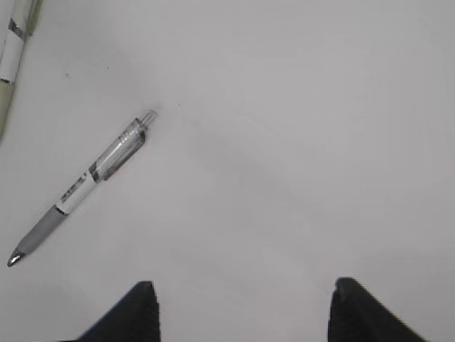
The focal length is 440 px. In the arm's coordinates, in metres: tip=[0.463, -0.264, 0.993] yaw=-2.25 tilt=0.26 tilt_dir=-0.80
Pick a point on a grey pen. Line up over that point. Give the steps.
Grey pen: at (131, 139)
Where the gripper would land: (228, 185)
Offset right in the image ~ -0.067 m
Offset up in the image ~ 0.034 m
Image right, in the arm's axes = (cos(yaw), sin(yaw)) = (cos(-2.25), sin(-2.25)) = (-0.628, -0.778)
Image up, in the arm's axes = (-sin(yaw), cos(yaw)) = (0.778, -0.628)
Move = offset right * image right + offset up * image up = -0.067 * (-0.628, -0.778) + 0.034 * (0.778, -0.628) = (0.069, 0.031) m
New position = tip + move = (0.463, -0.264) + (0.069, 0.031) = (0.532, -0.233) m
Distance to move = sqrt(0.069**2 + 0.031**2) = 0.076 m
Lined up already (within 0.02 m)? 0.076 >= 0.02, so no
